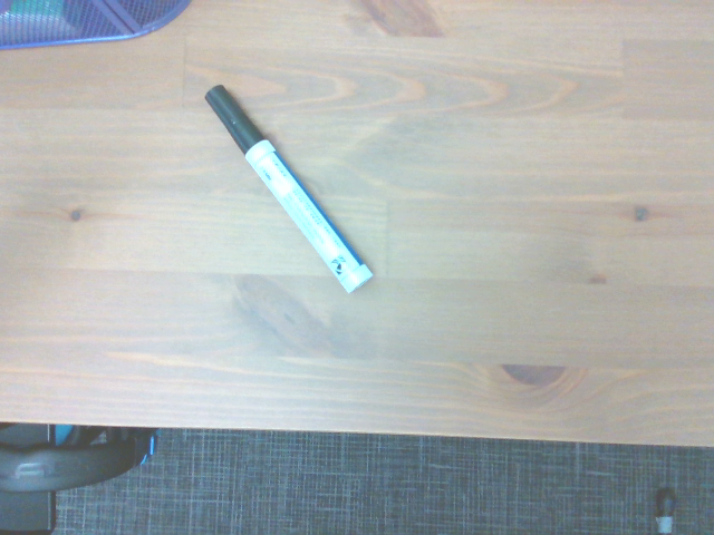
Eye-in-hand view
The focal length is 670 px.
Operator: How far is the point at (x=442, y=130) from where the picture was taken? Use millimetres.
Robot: Maybe 384 millimetres.
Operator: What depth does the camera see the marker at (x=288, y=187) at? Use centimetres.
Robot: Around 37.0 centimetres.
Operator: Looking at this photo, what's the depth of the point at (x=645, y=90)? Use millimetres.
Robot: Looks like 383 millimetres.
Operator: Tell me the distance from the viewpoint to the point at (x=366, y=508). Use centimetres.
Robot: 103.2 centimetres from the camera.
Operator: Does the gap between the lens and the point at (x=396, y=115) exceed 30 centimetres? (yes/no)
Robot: yes
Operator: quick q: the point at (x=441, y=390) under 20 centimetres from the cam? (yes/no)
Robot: no
